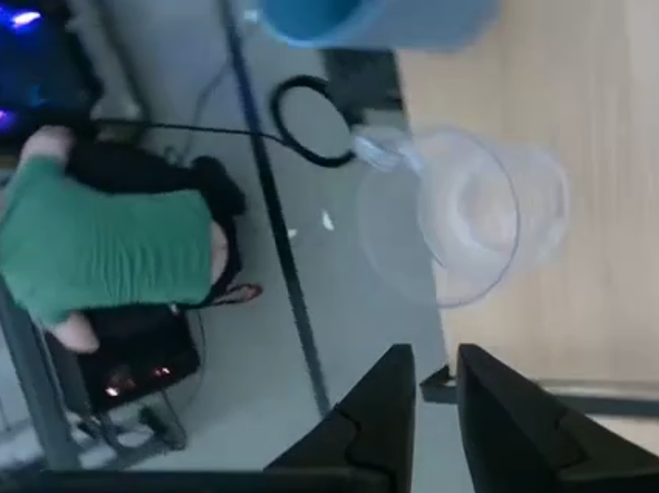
Give the along-axis distance from the fingertip plane to the blue cup at <419, 25>. Round it.
0.14 metres.

Vertical misalignment, gripper frame, to the blue cup at <419, 25>: how much and which way? Round it.
Up 0.09 metres.

